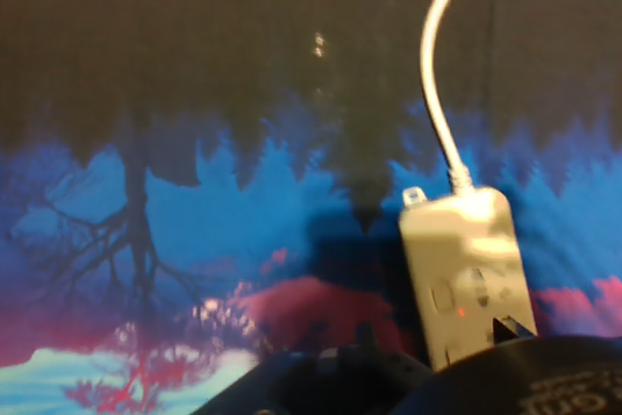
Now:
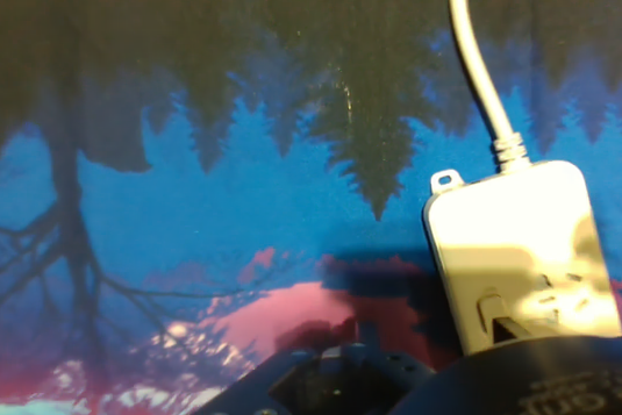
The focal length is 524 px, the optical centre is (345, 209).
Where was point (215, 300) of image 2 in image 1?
[240, 284]
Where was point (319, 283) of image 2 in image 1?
[317, 277]
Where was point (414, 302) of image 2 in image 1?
[386, 295]
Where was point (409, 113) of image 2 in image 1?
[392, 158]
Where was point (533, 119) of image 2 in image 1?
[480, 168]
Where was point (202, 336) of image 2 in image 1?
[229, 311]
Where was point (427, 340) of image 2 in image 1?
[394, 323]
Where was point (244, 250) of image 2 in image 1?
[264, 249]
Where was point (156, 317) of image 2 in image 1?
[196, 294]
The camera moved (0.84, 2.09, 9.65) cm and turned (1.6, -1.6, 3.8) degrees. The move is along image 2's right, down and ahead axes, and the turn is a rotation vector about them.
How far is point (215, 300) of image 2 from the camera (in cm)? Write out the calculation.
Match in image 1: (240, 284)
Lens distortion: small
Without the rotation = (240, 284) rotated by (-1.6, 1.6, -3.8) degrees = (260, 305)
Parallax in x = 260 - 215 = 45 px
Pixels from centre = 260 - 345 = -85 px
Depth = (focal length · move right - pixels from centre · move ahead) / parallax = (524 · 0.84 - (-85) · 9.65) / 45 = (440.16 - (-820.25)) / 45 = 1260.41 / 45 = 28.0 cm
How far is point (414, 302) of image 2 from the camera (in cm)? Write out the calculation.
Match in image 1: (386, 295)
Lens distortion: small
Without the rotation = (386, 295) rotated by (-1.6, 1.6, -3.8) degrees = (407, 307)
Parallax in x = 407 - 414 = -7 px, too small to triangulate
Depth by eye ≈ 27.2 cm
